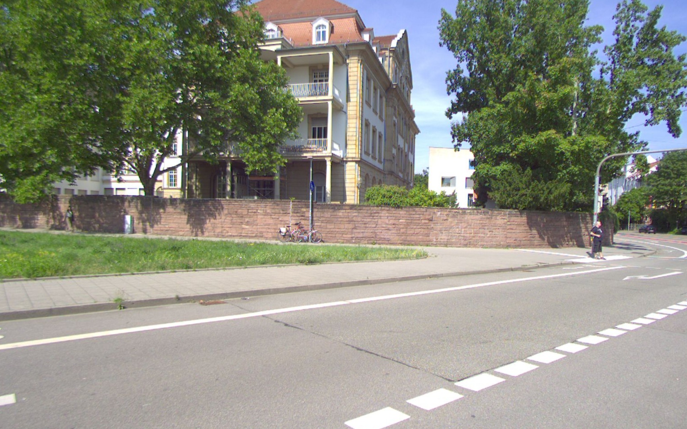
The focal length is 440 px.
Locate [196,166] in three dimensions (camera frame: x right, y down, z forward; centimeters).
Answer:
(-1365, -425, 4160)

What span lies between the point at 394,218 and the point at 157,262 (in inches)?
611

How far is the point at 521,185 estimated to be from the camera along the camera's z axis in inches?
1061

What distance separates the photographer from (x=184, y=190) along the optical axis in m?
38.9

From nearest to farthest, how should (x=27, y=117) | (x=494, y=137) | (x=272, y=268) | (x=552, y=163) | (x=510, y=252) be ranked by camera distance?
(x=272, y=268) < (x=510, y=252) < (x=27, y=117) < (x=552, y=163) < (x=494, y=137)

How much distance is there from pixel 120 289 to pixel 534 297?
28.3ft

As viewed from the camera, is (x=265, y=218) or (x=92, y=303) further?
(x=265, y=218)

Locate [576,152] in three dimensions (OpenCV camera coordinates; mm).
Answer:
(13871, -3532, 26477)

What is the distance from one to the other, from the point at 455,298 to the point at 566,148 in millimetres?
19396

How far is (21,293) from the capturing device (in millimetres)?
8023

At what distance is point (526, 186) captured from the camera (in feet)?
89.6

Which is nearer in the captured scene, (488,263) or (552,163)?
(488,263)

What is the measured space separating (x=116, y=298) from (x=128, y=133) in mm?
21200

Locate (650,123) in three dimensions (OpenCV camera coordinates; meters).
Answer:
(18.52, -5.31, 26.86)

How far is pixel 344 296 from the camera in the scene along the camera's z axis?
30.7 ft

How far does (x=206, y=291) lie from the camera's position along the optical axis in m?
8.94

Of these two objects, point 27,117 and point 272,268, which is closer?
point 272,268

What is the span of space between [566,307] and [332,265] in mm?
6940

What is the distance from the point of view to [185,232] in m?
27.0

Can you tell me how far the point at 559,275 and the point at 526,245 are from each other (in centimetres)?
1389

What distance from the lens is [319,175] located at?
127 feet

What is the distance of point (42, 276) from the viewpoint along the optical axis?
951cm

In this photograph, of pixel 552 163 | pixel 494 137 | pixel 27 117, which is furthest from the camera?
pixel 494 137
